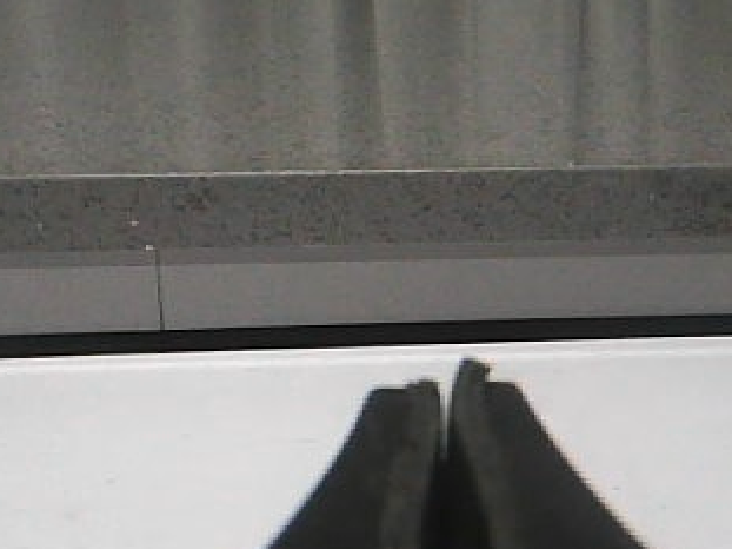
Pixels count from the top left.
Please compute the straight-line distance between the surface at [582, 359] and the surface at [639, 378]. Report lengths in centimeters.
3.2
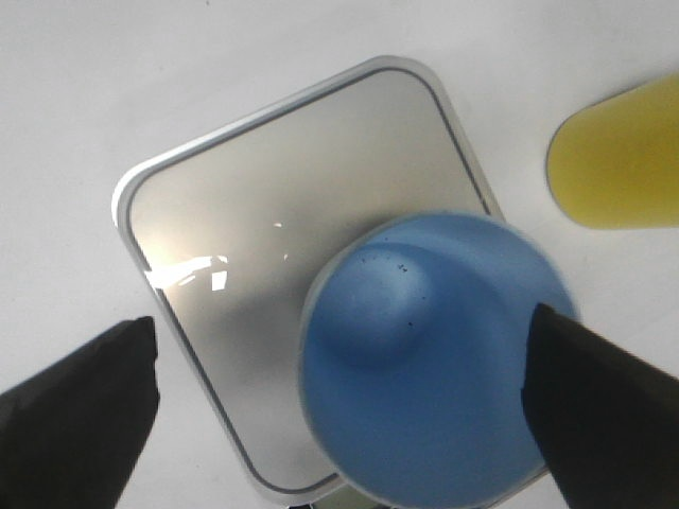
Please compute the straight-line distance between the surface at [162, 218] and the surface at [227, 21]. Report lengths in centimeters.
9.7
